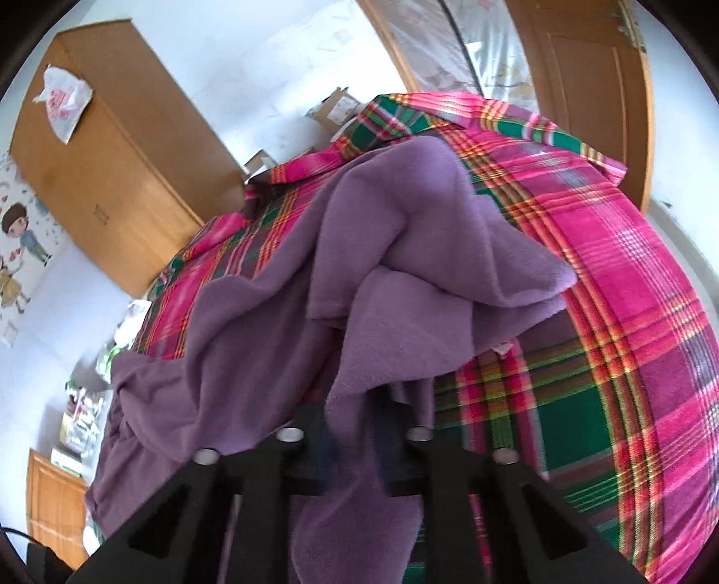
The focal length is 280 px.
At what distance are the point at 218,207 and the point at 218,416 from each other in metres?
1.189

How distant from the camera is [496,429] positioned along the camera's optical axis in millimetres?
116

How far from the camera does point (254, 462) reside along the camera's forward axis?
0.067m

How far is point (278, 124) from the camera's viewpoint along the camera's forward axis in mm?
1132

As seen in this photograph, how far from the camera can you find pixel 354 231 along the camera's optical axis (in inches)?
5.88

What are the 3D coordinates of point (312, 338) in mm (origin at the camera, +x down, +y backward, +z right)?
(18, -165, -28)

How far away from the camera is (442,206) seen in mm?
141

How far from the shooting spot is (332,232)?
14.9 centimetres

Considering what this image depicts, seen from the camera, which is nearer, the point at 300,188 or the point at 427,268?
the point at 427,268

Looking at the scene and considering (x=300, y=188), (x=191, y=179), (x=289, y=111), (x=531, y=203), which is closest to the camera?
(x=531, y=203)

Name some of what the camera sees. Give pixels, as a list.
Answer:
- wooden wardrobe (113, 170)
- wooden door (584, 90)

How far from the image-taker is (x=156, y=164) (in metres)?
0.740

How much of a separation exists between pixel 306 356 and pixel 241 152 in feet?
4.953

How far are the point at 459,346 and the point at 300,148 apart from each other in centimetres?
144.3

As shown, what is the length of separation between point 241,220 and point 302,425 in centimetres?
45.4

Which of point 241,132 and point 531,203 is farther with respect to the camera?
point 241,132

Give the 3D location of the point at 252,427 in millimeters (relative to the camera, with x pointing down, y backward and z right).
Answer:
(74, -152, -66)

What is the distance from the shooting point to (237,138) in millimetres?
1167
